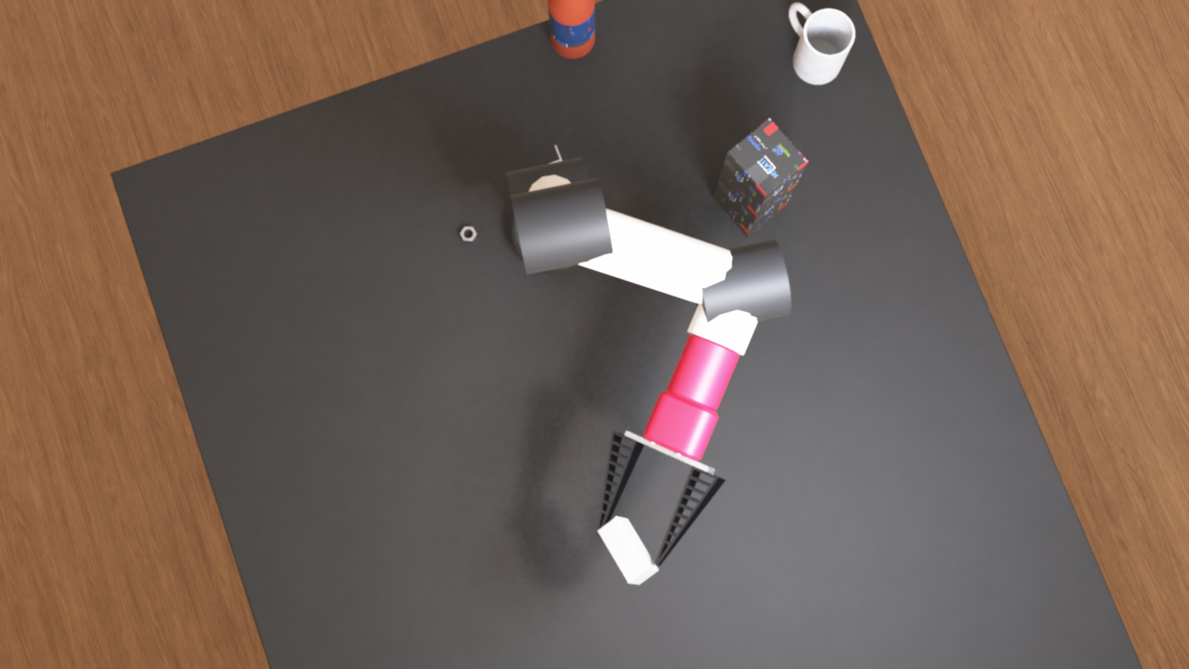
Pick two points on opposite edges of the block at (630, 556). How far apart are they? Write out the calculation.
Real span ≈ 7.6 cm
Edges: (610, 521), (645, 580)
Span in the image = sqrt((645 - 610)^2 + (580 - 521)^2) = 69 px
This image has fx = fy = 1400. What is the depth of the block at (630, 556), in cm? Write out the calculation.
Distance = focal length * real span / span in the image = 1400 * 7.6 / 69 = 154.2 cm
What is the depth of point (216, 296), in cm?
184.5
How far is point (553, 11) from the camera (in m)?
1.768
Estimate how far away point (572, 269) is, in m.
1.839
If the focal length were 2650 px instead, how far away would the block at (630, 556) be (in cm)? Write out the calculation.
Distance = focal length * real span / span in the image = 2650 * 7.6 / 69 = 291.9 cm
